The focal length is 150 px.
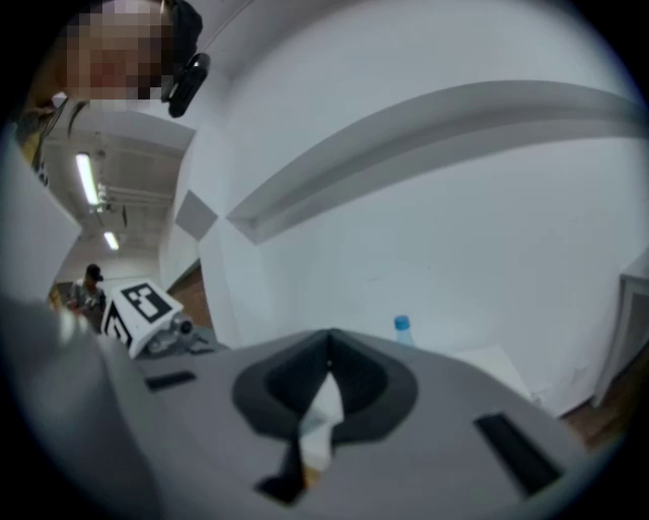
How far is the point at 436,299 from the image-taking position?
395 mm

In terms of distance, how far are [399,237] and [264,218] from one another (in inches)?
24.81

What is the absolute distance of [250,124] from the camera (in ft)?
1.843

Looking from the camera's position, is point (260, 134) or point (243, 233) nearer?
point (260, 134)

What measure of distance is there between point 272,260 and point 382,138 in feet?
2.219

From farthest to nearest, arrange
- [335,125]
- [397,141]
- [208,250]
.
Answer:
[208,250], [397,141], [335,125]

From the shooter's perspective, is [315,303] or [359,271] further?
[315,303]

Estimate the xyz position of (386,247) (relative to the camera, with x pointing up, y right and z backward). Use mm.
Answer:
(29, 189, -463)

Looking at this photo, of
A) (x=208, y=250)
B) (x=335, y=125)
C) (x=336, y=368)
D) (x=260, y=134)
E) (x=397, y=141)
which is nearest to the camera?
(x=336, y=368)

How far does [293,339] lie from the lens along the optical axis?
8.5 cm

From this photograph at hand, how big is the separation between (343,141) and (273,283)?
0.664m

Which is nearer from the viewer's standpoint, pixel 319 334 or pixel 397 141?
pixel 319 334

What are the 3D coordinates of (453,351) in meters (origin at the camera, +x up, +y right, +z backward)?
(-0.308, 0.410, -0.362)

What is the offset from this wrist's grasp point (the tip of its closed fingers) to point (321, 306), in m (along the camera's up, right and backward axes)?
(-0.145, -0.012, -0.489)

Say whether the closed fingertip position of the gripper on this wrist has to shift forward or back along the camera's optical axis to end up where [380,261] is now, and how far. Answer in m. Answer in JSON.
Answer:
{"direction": "forward", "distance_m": 0.369}

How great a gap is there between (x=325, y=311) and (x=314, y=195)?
461 millimetres

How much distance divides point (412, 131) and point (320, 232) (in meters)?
0.476

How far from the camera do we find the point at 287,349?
7.0cm

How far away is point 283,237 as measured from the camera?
0.676m

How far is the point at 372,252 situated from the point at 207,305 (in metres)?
1.713

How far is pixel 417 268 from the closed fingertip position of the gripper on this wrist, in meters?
0.422

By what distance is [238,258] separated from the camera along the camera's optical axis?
68.0 centimetres

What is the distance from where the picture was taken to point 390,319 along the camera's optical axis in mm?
466

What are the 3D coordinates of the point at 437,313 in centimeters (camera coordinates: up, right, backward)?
(-17.4, 33.9, -39.3)

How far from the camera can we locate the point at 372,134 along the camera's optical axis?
0.381 meters

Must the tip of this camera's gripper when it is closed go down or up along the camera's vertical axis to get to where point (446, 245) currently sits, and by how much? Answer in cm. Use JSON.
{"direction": "up", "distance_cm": 8.6}

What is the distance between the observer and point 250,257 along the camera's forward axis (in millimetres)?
739
